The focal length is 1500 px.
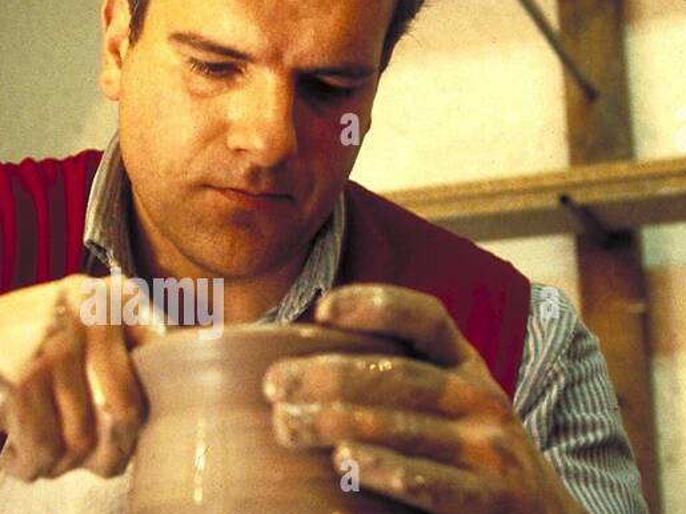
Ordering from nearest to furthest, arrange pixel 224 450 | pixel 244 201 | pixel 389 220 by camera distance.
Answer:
pixel 224 450
pixel 244 201
pixel 389 220

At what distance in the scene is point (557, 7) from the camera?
10.1 ft

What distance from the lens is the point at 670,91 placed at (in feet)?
9.89

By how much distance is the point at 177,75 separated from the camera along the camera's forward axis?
1.30 meters

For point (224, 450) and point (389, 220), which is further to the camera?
point (389, 220)

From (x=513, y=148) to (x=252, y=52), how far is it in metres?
1.86

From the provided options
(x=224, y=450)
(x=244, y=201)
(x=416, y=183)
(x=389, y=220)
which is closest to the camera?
(x=224, y=450)

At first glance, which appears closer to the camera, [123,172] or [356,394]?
[356,394]

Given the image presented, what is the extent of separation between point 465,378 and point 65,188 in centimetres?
75

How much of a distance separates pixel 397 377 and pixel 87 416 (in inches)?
6.7

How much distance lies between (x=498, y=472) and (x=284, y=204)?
1.88ft

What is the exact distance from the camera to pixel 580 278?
9.57 ft

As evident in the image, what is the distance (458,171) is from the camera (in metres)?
3.10

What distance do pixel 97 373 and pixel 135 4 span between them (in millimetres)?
769

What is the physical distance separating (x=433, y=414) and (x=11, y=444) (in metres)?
0.24

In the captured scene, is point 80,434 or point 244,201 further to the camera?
point 244,201

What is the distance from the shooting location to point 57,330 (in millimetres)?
769

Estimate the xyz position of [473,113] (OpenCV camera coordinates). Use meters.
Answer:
(0.26, -0.29, 3.11)

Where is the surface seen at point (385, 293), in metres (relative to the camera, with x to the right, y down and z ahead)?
(0.02, 0.02, 0.70)

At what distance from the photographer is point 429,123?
3.13m

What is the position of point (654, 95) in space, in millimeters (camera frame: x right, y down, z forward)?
(593, -307, 3020)

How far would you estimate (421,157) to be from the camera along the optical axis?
3120 mm

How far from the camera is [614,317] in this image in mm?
2858
